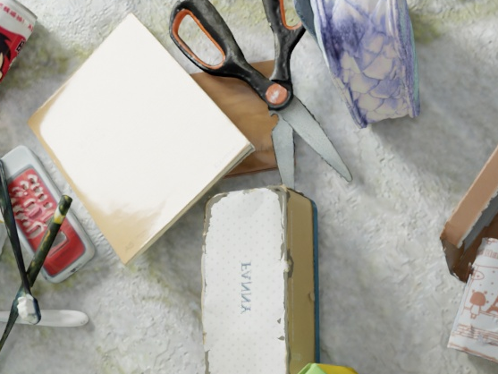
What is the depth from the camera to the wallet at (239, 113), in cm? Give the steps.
Edges: (251, 63), (269, 169)
Real span across the line of sight: about 9.8 cm
Apparent span = sqrt((269 - 251)^2 + (169 - 63)^2) = 108 px
Focal length: about 820 px
Depth = focal length * real span / apparent span = 820 * 9.8 / 108 = 74.4 cm
